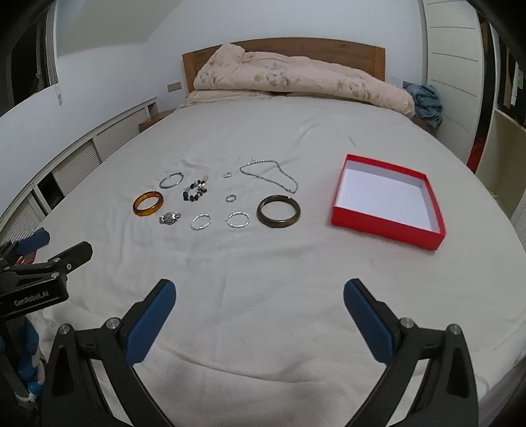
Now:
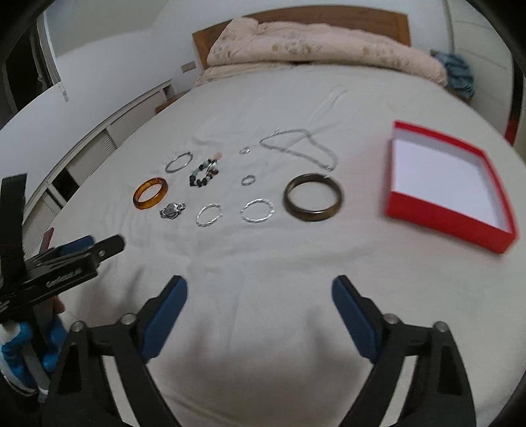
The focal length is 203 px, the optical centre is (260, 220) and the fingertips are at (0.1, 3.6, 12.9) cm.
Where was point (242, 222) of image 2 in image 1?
[227, 227]
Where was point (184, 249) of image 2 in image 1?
[182, 247]
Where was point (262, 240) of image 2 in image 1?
[242, 240]
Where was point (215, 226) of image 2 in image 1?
[207, 230]
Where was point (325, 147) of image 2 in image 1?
[289, 176]
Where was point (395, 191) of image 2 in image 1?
[337, 206]
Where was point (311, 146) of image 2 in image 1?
[280, 173]
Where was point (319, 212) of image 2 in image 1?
[283, 221]
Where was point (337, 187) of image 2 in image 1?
[297, 204]
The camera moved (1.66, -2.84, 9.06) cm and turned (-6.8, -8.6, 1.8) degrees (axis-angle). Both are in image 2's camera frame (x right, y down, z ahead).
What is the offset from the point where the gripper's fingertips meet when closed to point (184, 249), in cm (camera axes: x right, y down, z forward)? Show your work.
Match in image 1: (182, 247)
Lens distortion: small
Corrected for the turn = (182, 247) rotated by (6.8, 8.6, -1.8) degrees = (216, 224)
Parallax in x = 216 − 184 = 32 px
Pixels from centre = 216 − 260 = -44 px
Depth = (focal length × move right − pixels from centre × move ahead) / parallax = (203 × 1.66 − (-44) × 9.06) / 32 = (336.98 − (-398.64)) / 32 = 735.62 / 32 = 23.0 cm
Right of the camera ≈ -9.1 cm
Down from the camera ≈ 3.4 cm
Offset = (right, down, depth) − fingertips = (-9.1, 3.4, 23.0) − (0.1, 3.6, 12.9) = (-9.2, -0.2, 10.1) cm
Between the fingers? no
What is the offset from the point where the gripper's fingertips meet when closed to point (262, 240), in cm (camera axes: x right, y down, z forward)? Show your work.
Match in image 1: (242, 240)
Lens distortion: small
Corrected for the turn = (242, 240) rotated by (6.8, 8.6, -1.8) degrees = (273, 216)
Parallax in y = 216 − 240 = -24 px
Pixels from centre = 216 − 220 = -4 px
Depth = (focal length × move down − pixels from centre × move ahead) / parallax = (203 × (-2.84) − (-4) × 9.06) / (-24) = (-576.52 − (-36.24)) / (-24) = -540.28 / (-24) = 22.5 cm
Right of the camera = (x − centre x) × depth / focal length = (262 − 260) × 22.5 / 203 = 0.2 cm
Down from the camera = (y − centre y) × depth / focal length = (240 − 220) × 22.5 / 203 = 2.2 cm
Offset = (right, down, depth) − fingertips = (0.2, 2.2, 22.5) − (0.1, 3.6, 12.9) = (0.1, -1.4, 9.6) cm
Between the fingers? no
